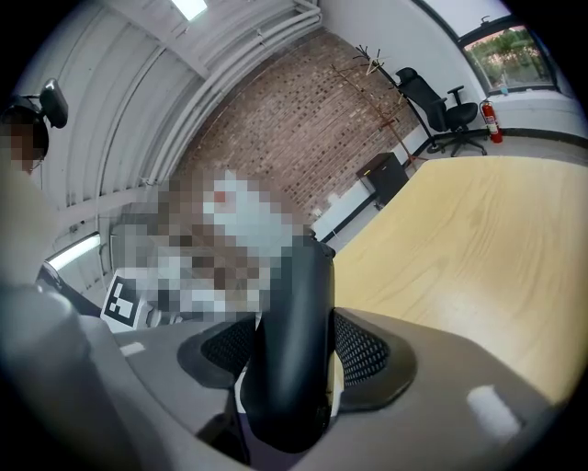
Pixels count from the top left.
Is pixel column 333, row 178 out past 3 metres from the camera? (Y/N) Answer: N.
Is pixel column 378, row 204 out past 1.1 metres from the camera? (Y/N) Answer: Y.
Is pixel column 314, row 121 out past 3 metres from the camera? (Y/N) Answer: N.
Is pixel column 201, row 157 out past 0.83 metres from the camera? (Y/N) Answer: Y.
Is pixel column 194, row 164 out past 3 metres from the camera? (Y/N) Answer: N.
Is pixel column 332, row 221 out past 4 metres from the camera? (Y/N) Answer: N.
